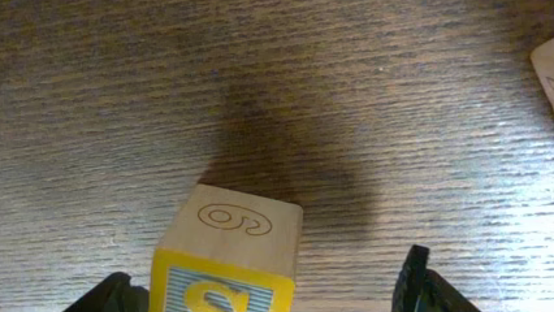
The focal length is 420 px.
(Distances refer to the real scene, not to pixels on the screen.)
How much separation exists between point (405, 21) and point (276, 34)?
0.029 metres

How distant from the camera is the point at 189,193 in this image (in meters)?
0.117

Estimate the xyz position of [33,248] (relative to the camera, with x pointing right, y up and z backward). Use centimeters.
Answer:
(-7.8, -3.0, -13.0)

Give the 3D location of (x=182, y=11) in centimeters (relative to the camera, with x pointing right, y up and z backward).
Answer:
(-2.3, 3.5, -9.9)

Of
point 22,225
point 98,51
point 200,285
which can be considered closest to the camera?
point 200,285

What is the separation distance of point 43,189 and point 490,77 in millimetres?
124

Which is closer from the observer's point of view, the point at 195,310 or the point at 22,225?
the point at 195,310

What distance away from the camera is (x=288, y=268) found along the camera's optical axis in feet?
0.278

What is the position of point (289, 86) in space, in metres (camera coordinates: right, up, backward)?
(0.003, 0.017, -0.103)

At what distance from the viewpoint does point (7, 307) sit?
0.463ft

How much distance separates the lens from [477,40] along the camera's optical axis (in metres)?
0.096

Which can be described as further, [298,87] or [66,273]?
[66,273]

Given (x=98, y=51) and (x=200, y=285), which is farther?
(x=98, y=51)

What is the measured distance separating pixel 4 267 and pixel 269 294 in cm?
10.4

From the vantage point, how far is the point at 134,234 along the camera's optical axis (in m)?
0.124

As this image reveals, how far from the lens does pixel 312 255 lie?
120 mm

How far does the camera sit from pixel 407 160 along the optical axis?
10.7 centimetres

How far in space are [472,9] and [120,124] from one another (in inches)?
3.54

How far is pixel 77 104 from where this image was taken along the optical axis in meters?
0.111

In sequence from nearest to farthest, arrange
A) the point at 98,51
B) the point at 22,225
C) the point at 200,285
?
1. the point at 200,285
2. the point at 98,51
3. the point at 22,225

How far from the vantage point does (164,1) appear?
0.099 m
